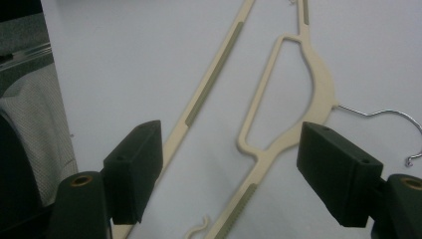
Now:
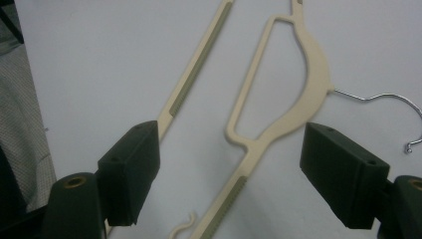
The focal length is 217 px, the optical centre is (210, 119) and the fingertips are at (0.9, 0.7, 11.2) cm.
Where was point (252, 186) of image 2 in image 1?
[261, 193]
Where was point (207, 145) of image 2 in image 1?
[220, 154]
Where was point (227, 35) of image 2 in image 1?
[239, 52]
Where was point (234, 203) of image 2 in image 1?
[245, 208]
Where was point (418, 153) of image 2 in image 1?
[418, 167]
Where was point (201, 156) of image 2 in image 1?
[214, 164]
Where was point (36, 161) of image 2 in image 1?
[59, 165]
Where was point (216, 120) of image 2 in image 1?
[228, 131]
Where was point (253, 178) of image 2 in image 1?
[262, 186]
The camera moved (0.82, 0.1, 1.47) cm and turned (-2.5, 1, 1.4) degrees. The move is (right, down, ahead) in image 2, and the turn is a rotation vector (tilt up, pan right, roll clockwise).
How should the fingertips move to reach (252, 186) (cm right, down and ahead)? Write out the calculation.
Same point in image 1: (261, 193)
Lens distortion: small
Corrected for the turn = (261, 193) rotated by (2.5, -1, -1.4) degrees = (258, 181)
Shift in x = 258 - 252 = 6 px, too small to triangulate
Depth by eye ≈ 15.7 cm
Right of the camera = (x - centre x) · depth / focal length = (252 - 210) · 15.7 / 217 = 3.0 cm
Down from the camera = (y - centre y) · depth / focal length = (186 - 119) · 15.7 / 217 = 4.8 cm
Offset = (right, down, depth) - fingertips = (3.0, 4.8, 15.7) - (0.9, 0.7, 11.2) = (2.1, 4.1, 4.5) cm
Is that point where the fingertips would close? no
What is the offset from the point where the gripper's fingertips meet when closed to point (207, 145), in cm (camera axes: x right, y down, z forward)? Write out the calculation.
Same point in image 1: (220, 154)
Lens distortion: small
Corrected for the turn = (220, 154) rotated by (2.5, -1, -1.4) degrees = (217, 144)
Shift in x = 217 - 207 = 10 px
Pixels from centre = 217 - 210 = 7 px
Depth = (focal length · move right - pixels from centre · move ahead) / shift = (217 · 0.82 - 7 · 1.47) / 10 = (177.94 - 10.29) / 10 = 167.65 / 10 = 16.8 cm
Right of the camera = (x - centre x) · depth / focal length = (207 - 210) · 16.8 / 217 = -0.2 cm
Down from the camera = (y - centre y) · depth / focal length = (145 - 119) · 16.8 / 217 = 2.0 cm
Offset = (right, down, depth) - fingertips = (-0.2, 2.0, 16.8) - (0.9, 0.7, 11.2) = (-1.1, 1.3, 5.6) cm
Is that point where the fingertips would close? no
